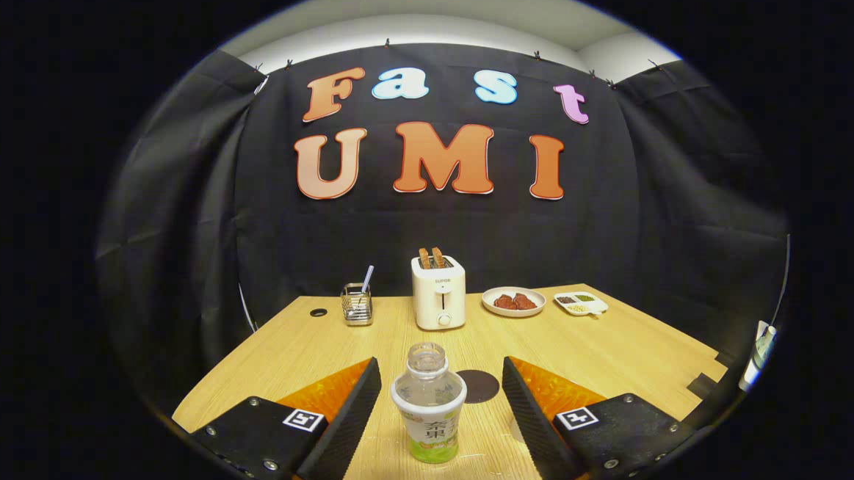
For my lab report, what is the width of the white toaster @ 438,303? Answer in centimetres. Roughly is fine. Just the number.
11
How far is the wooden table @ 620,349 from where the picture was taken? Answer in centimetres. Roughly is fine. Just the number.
38
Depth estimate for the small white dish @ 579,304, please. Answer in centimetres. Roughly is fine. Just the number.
61
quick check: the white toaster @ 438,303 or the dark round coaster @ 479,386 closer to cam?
dark round coaster
